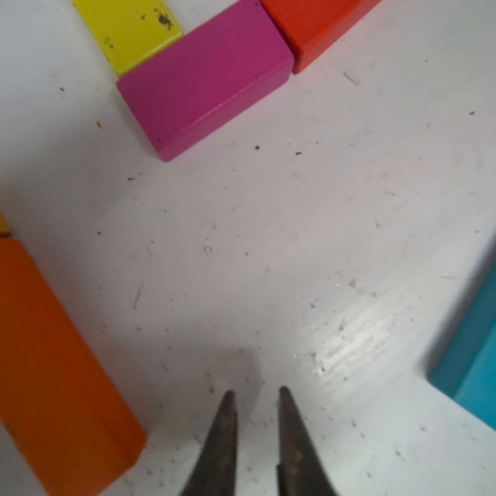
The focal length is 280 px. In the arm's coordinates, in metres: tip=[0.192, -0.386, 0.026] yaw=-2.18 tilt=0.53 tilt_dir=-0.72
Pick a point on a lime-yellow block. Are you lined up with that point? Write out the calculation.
Lime-yellow block: pixel (133, 28)
Spot straight below the gripper: (252, 381)
Offset right in the picture ≈ -0.044 m
Offset up in the picture ≈ 0.124 m
Picture right, in the arm's axes = (cos(yaw), sin(yaw)) = (cos(-2.18), sin(-2.18)) = (-0.572, -0.820)
Picture up, in the arm's axes = (-sin(yaw), cos(yaw)) = (0.820, -0.572)
Move = offset right × picture right + offset up × picture up = -0.044 × (-0.572, -0.820) + 0.124 × (0.820, -0.572) = (0.127, -0.035) m
New position = tip + move = (0.192, -0.386) + (0.127, -0.035) = (0.319, -0.421) m
Length of the move = √(0.127² + (-0.035)²) = 0.132 m
Lined up (within 0.02 m)? 0.132 ≥ 0.02, so no
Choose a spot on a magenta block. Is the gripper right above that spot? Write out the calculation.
Magenta block: pixel (188, 90)
Spot straight below the gripper: (252, 381)
Offset right in the picture ≈ -0.024 m
Offset up in the picture ≈ 0.102 m
Picture right, in the arm's axes = (cos(yaw), sin(yaw)) = (cos(-2.18), sin(-2.18)) = (-0.572, -0.820)
Picture up, in the arm's axes = (-sin(yaw), cos(yaw)) = (0.820, -0.572)
Move = offset right × picture right + offset up × picture up = -0.024 × (-0.572, -0.820) + 0.102 × (0.820, -0.572) = (0.097, -0.039) m
New position = tip + move = (0.192, -0.386) + (0.097, -0.039) = (0.289, -0.425) m
Length of the move = √(0.097² + (-0.039)²) = 0.105 m
Lined up (within 0.02 m)? 0.105 ≥ 0.02, so no
